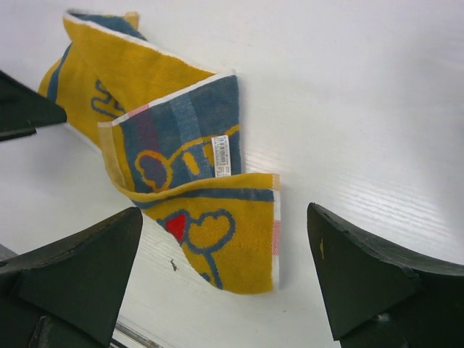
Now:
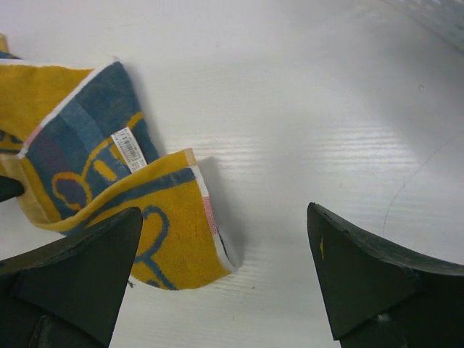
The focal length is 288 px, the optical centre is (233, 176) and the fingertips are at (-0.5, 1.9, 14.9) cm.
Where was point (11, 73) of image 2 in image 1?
[139, 52]
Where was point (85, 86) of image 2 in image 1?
[201, 87]
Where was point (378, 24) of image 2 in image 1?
out of view
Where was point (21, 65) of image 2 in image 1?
[150, 48]
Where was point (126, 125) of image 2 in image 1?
[225, 132]
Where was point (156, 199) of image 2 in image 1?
[231, 206]
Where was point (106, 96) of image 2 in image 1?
[216, 101]
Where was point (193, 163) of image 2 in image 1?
[277, 188]
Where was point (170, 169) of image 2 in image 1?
[253, 185]
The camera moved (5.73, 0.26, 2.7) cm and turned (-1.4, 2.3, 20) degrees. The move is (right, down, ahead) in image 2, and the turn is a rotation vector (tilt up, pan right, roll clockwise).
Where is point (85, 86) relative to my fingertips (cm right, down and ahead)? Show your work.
Same point in image 1: (201, 87)
Lens distortion: small
Without the rotation = (201, 87) rotated by (1.4, -2.3, -20) degrees = (159, 97)
Parallax in x = 159 - 85 = 74 px
Pixels from centre = 159 - 233 = -74 px
Depth = (focal length * move right - pixels from centre * move ahead) / parallax = (288 * 5.73 - (-74) * 2.7) / 74 = (1650.24 - (-199.8)) / 74 = 1850.04 / 74 = 25.0 cm
Right of the camera: about -13.1 cm
Down from the camera: about -7.9 cm
Offset = (right, down, depth) - fingertips = (-13.1, -7.9, 25.0) - (-0.5, 1.9, 14.9) = (-12.6, -9.8, 10.1) cm
Between the fingers? no
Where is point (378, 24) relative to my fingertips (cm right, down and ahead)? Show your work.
Same point in image 1: out of view, so can't triangulate
Depth by eye: about 22.2 cm
Right of the camera: about 11.4 cm
Down from the camera: about -11.9 cm
Offset = (right, down, depth) - fingertips = (11.4, -11.9, 22.2) - (-0.5, 1.9, 14.9) = (11.9, -13.8, 7.3) cm
Between the fingers? no
